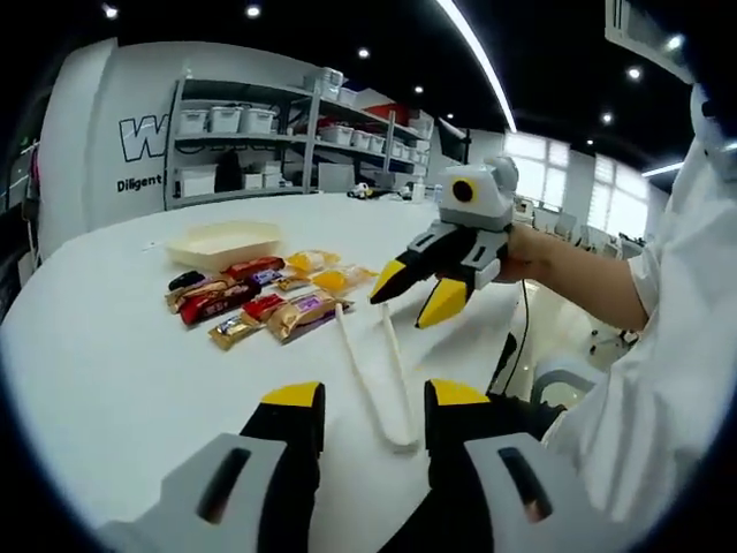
If you stretched a string from pixel [502, 265] straight to pixel [251, 182], how long would it be? Answer: 2.63 m
Estimate how far from the lens pixel [313, 92] is. Answer: 2.08 m
Distance of pixel [251, 182] from camera < 1 m? Answer: No
Quick one: depth of pixel [527, 146]? Answer: 3.81 m
Pixel [204, 172] farther than pixel [394, 400] by? Answer: 1.52 m
In this image, is pixel [556, 333] over 0.9 m away from the camera? Answer: Yes
Pixel [502, 265] — depth? Answer: 0.25 m
